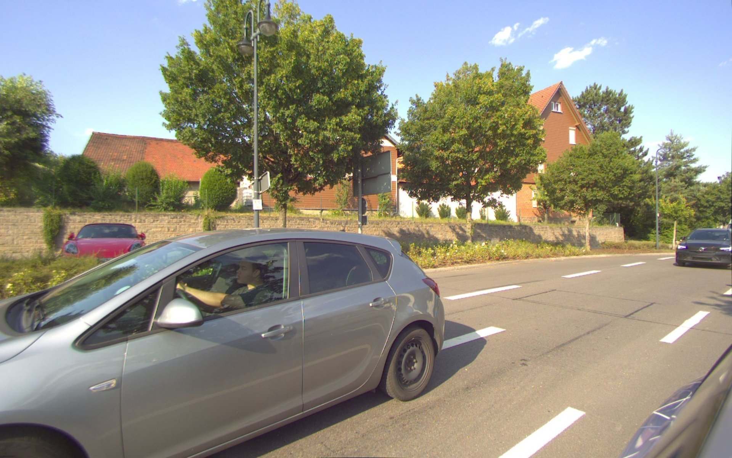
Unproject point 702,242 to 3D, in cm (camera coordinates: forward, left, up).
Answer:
(1531, -1383, -69)

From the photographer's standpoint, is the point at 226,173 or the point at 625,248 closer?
the point at 226,173

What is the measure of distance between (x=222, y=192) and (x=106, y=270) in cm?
1978

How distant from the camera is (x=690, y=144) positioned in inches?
1587

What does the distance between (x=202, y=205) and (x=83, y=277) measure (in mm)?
20249

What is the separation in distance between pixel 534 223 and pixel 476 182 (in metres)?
15.9

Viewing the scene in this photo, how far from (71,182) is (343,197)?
14.9 meters

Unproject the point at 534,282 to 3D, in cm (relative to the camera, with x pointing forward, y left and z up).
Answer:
(1040, -477, -153)

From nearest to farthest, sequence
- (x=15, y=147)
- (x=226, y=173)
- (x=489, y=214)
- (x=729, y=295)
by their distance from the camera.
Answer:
(x=729, y=295)
(x=226, y=173)
(x=15, y=147)
(x=489, y=214)

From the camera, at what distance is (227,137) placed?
11359 millimetres

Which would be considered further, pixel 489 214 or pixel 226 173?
pixel 489 214

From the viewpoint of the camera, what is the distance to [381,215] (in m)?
27.5

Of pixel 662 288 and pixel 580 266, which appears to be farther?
pixel 580 266

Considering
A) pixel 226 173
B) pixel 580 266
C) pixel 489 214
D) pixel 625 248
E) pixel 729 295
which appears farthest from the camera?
pixel 489 214

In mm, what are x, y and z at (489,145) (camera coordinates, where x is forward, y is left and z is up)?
(16671, -5663, 3360)

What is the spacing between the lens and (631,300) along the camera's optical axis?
7949mm

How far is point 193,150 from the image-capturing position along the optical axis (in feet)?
41.3

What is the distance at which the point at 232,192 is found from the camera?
21775 millimetres

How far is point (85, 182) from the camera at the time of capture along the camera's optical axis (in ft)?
62.4

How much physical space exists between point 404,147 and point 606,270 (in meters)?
10.4

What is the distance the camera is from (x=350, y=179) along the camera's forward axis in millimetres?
14431

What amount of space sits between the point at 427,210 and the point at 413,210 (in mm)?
1121

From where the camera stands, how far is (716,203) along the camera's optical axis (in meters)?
38.3
